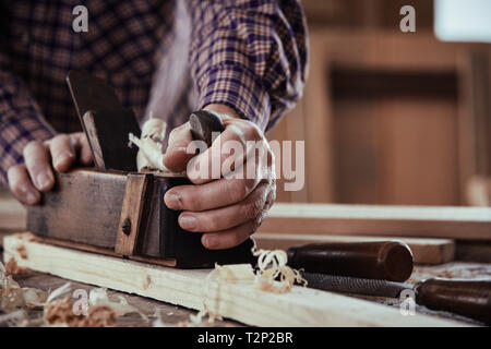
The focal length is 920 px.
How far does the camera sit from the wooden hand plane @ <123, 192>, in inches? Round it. About 25 in.
